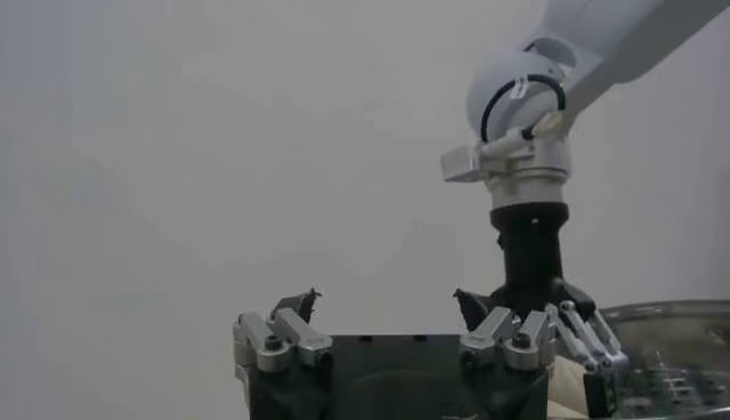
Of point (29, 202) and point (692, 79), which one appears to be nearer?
point (29, 202)

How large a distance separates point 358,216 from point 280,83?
0.897 ft

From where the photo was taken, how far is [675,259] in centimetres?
71.6

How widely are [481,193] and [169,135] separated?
0.57 metres

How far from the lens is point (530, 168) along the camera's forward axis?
1.023ft

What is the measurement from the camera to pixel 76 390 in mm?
617

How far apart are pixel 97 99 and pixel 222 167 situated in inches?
9.36

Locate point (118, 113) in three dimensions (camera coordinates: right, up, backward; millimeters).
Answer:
(-428, 168, -639)

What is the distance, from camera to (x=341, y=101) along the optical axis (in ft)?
2.23

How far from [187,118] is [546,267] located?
612mm

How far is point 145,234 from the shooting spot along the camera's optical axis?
25.23 inches

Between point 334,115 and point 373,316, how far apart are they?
0.37 m

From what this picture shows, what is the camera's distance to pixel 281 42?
2.164 ft

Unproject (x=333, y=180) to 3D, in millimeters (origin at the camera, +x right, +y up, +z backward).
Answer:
(-60, 55, -675)

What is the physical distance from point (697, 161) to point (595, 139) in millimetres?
218

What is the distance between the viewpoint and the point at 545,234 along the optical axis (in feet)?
1.04

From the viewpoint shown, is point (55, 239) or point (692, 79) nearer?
point (55, 239)

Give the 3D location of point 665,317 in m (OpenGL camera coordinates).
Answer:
(0.333, -0.118, -0.413)

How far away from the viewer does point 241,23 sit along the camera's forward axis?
650mm

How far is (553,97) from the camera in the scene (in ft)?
0.95
